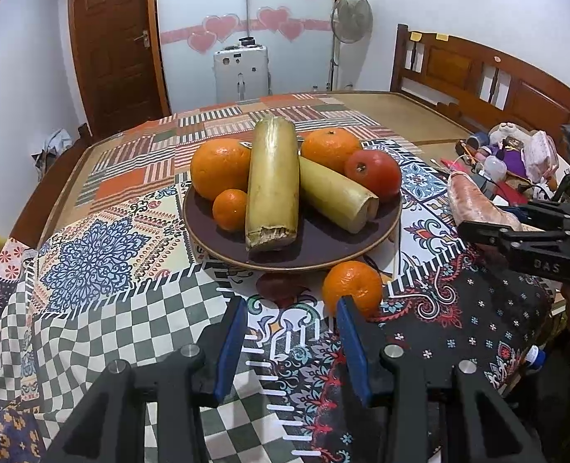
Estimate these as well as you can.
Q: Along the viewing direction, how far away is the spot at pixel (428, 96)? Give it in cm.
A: 121.9 cm.
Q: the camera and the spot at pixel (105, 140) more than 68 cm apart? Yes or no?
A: Yes.
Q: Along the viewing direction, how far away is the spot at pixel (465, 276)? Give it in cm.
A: 17.3 cm.
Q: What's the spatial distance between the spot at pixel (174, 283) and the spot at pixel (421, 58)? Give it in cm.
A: 172.8 cm.
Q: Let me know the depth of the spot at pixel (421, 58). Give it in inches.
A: 44.6 in.
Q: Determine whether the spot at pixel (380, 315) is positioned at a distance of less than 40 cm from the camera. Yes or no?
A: Yes.
